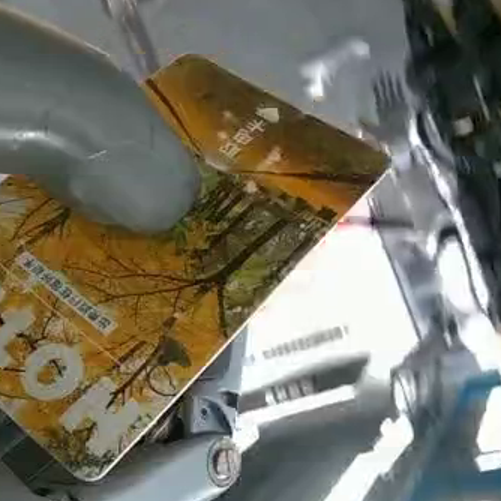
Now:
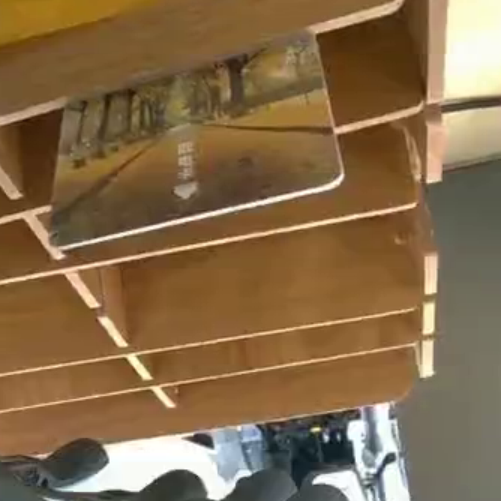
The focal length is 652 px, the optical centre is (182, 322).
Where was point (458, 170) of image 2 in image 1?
out of view
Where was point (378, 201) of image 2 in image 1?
out of view
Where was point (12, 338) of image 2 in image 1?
out of view
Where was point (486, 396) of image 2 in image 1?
out of view
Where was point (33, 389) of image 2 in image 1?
out of view
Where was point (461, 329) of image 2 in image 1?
out of view
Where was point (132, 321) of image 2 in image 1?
out of view
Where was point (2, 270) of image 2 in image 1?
out of view
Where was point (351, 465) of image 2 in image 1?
out of view
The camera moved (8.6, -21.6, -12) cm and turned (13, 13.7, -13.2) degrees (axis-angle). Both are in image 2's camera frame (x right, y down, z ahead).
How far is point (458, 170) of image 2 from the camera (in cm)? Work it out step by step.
Same point in image 1: out of view, so can't triangulate
Depth ≈ 38.4 cm
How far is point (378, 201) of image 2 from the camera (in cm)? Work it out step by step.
Same point in image 1: out of view, so can't triangulate
Depth ≈ 17.0 cm
